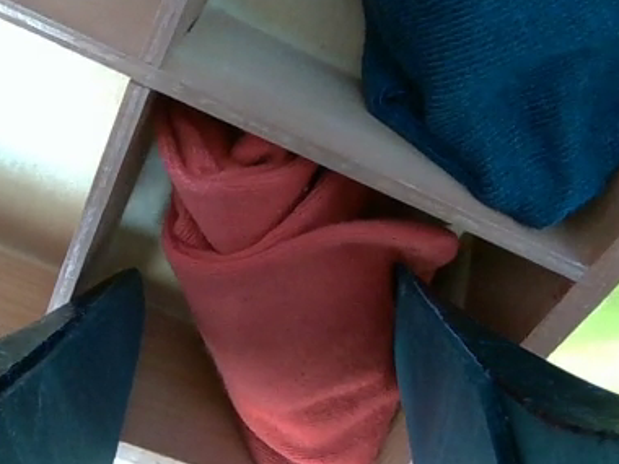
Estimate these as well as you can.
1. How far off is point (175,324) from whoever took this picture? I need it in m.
0.172
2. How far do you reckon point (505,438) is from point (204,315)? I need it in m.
0.071
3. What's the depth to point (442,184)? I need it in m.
0.114
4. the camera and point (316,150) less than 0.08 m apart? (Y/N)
N
